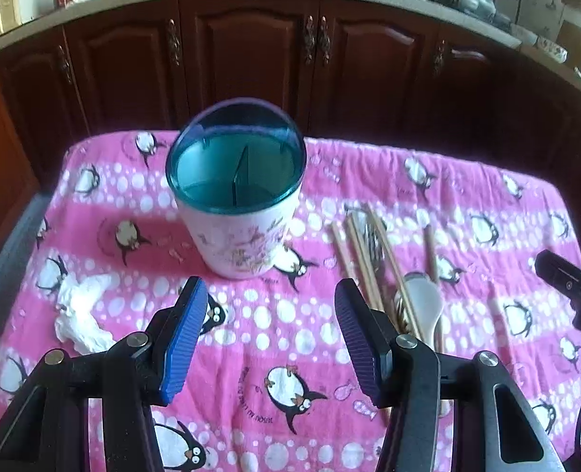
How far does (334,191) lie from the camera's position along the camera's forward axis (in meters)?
0.37

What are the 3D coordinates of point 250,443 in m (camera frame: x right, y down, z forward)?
(-0.029, 0.170, 0.194)

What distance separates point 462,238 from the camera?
0.36m

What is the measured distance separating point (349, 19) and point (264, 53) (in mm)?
279

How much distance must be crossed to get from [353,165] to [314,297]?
18.4 cm

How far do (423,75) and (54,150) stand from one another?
1.44 metres

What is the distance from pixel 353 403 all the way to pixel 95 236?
1.105ft

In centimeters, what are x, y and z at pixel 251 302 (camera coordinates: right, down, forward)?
(-3.8, 6.6, 28.4)

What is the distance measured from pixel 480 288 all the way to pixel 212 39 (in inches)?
34.21

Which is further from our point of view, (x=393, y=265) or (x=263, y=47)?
(x=263, y=47)

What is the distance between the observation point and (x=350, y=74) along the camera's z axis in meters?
0.81

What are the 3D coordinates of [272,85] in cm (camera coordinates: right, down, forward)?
(-5.0, -46.7, 82.8)

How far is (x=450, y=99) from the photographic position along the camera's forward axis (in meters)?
0.88

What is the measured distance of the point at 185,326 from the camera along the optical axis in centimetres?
9.1

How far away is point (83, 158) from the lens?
35.9 cm

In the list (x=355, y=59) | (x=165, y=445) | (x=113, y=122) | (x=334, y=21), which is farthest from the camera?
(x=113, y=122)

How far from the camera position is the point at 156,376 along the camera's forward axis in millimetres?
68

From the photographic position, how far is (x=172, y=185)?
0.22 metres

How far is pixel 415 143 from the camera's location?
103.4cm

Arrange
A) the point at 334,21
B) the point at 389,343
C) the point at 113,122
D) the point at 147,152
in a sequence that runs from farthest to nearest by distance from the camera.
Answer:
the point at 113,122
the point at 334,21
the point at 147,152
the point at 389,343

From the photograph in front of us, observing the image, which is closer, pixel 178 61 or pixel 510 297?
pixel 510 297

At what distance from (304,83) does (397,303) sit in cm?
77.2
